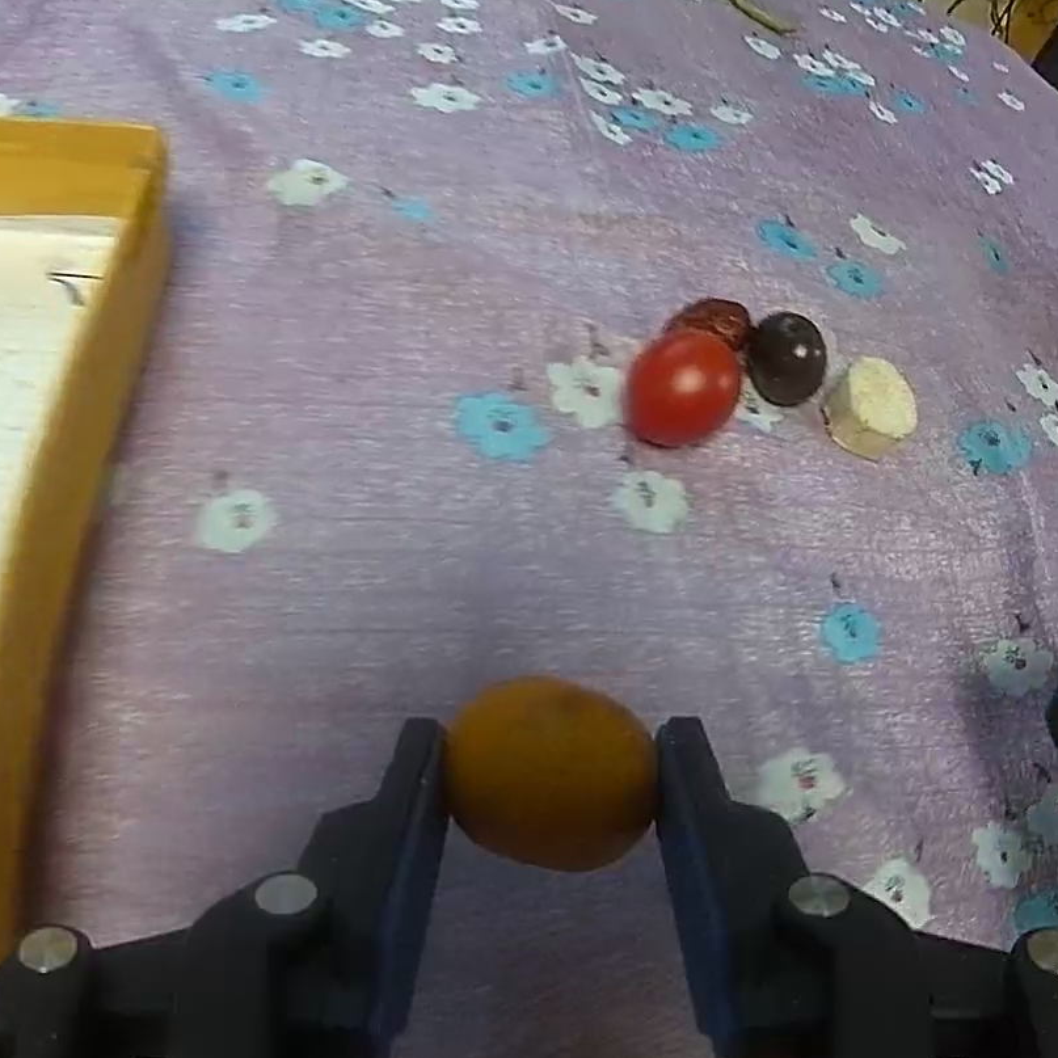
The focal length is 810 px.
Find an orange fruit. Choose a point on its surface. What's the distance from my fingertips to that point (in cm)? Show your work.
Where the fingertips would meet: pixel (545, 742), depth ≈ 13.1 cm
Orange fruit: pixel (551, 774), depth ≈ 10.3 cm
Forward = object depth - fingertip depth = 10.3 - 13.1 = -2.8 cm
Right of the fingertips ≈ 0.1 cm
Down from the fingertips ≈ -0.3 cm
Total distance = √(forward² + right² + down²) = √((-2.8)² + 0.1² + (-0.3)²) = 2.8 cm
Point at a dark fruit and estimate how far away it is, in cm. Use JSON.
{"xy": [787, 354], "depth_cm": 22.1}
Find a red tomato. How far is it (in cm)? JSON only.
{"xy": [682, 387], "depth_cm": 19.6}
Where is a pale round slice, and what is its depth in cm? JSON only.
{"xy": [872, 407], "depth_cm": 22.4}
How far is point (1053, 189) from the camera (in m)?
0.409
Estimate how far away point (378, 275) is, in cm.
21.8
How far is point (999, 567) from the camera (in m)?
0.225
